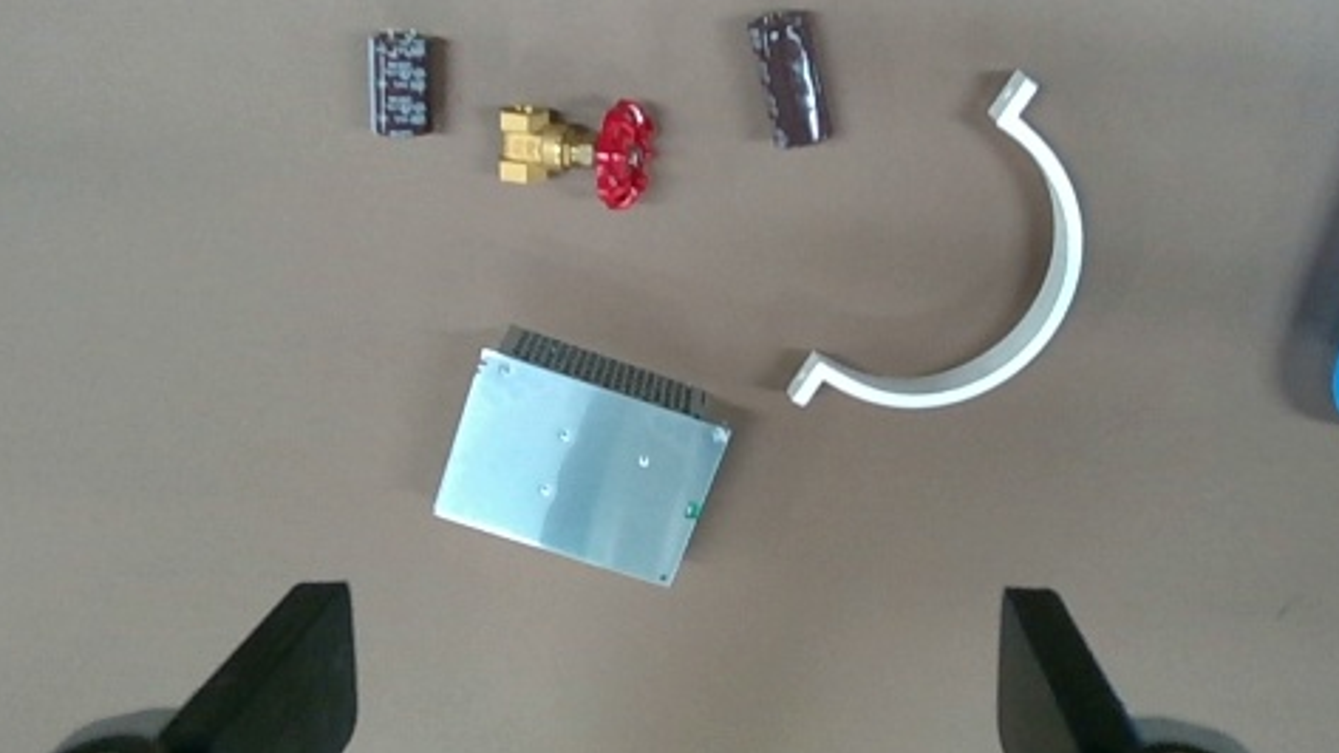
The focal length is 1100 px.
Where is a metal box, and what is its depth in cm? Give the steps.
Position in the image: (587, 454)
Edges: (461, 416), (703, 496)
Size in the image = sqrt((703 - 461)**2 + (496 - 416)**2) = 255 px
Actual size ~ 12.8 cm
Depth = focal length * actual size / size in the image = 1100 * 12.8 / 255 = 55.2 cm
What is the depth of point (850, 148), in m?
0.551
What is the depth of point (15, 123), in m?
0.544
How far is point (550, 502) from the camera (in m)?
0.560
